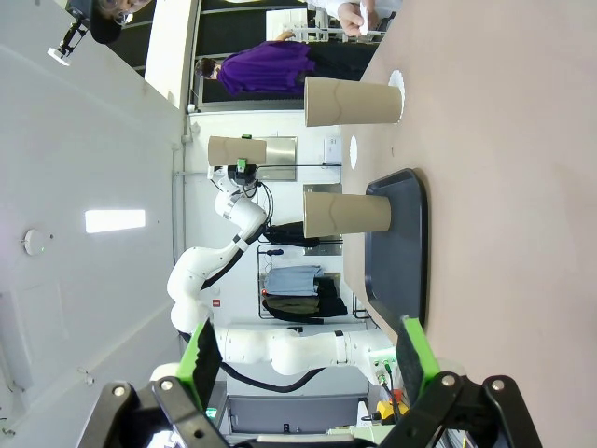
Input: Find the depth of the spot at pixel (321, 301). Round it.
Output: Approximately 4.1 m.
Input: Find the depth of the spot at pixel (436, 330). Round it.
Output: Approximately 0.4 m.
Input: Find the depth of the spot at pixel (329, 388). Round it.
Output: Approximately 4.4 m.
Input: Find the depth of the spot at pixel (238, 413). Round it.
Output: Approximately 4.5 m.
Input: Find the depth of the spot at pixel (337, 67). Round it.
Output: Approximately 2.2 m.
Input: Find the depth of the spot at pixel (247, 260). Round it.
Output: Approximately 4.3 m.
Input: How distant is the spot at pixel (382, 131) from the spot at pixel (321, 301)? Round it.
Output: Approximately 3.6 m.
